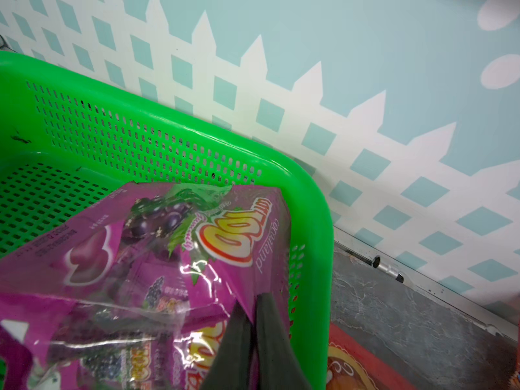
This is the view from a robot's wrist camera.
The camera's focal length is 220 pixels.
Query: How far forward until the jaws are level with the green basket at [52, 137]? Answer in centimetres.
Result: 18.9 cm forward.
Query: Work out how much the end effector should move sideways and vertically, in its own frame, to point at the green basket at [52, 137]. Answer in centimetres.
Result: It's 23.9 cm left and 2.5 cm up.
